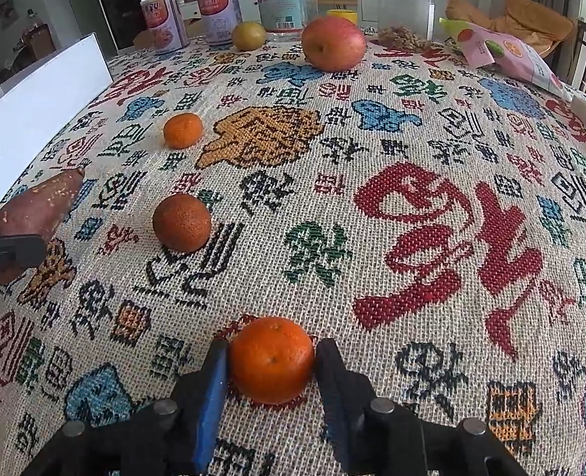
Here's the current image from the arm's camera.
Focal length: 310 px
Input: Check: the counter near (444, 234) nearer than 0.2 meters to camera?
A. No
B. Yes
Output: B
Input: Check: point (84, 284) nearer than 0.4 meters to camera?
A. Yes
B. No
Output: A
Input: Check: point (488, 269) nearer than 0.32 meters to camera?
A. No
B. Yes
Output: B
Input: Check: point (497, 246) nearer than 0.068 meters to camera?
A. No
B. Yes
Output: A
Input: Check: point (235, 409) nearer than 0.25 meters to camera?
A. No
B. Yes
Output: B
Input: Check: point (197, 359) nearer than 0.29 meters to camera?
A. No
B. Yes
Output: B
